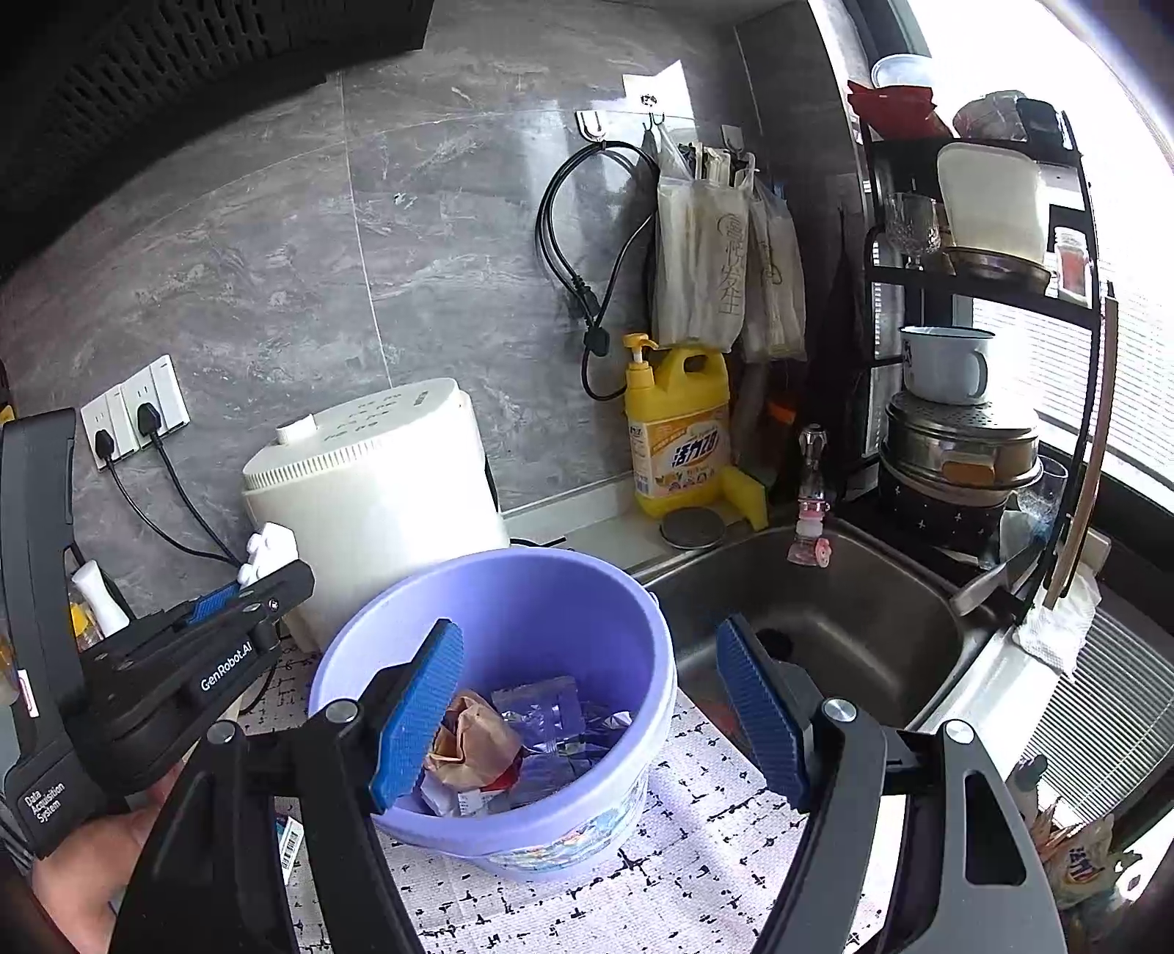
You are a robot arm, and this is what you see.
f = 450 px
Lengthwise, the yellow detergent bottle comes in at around 21.0 cm.
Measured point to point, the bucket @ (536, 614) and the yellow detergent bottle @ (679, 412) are 33.5 cm apart.
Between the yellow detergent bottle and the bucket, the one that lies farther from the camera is the yellow detergent bottle.
